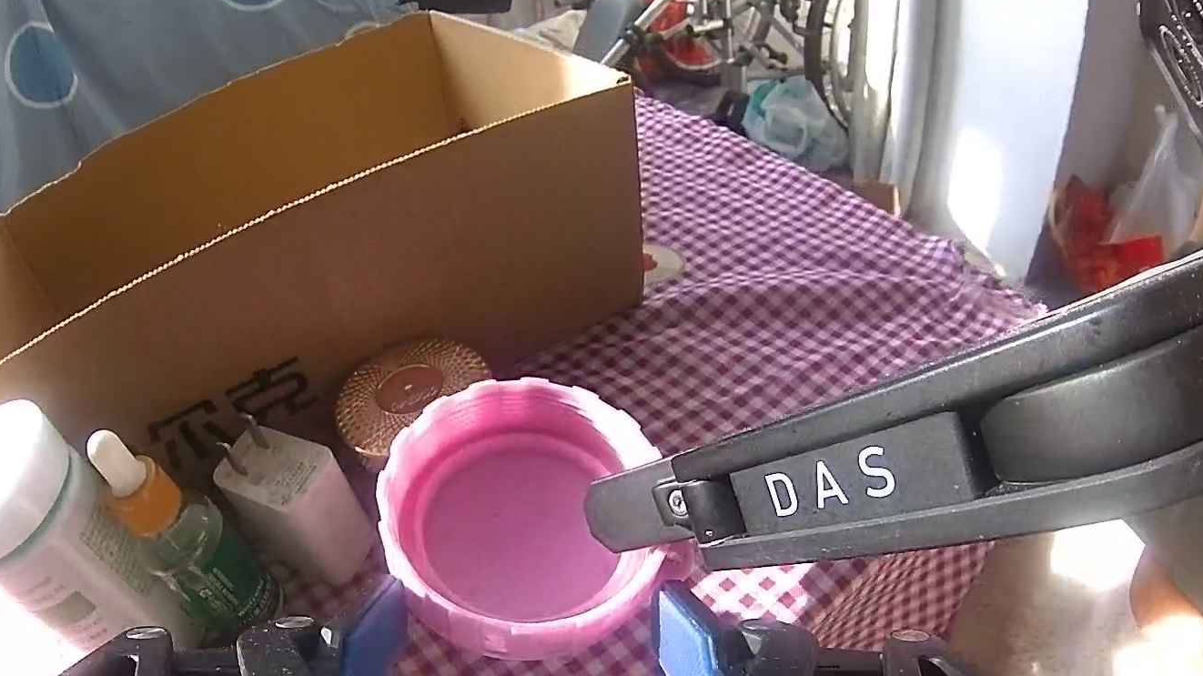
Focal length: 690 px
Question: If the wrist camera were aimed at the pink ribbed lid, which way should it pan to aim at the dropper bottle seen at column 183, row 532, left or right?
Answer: left

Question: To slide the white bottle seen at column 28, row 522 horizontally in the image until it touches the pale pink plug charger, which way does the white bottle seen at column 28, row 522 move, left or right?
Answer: right

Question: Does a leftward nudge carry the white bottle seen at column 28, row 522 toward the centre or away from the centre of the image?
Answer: away from the centre

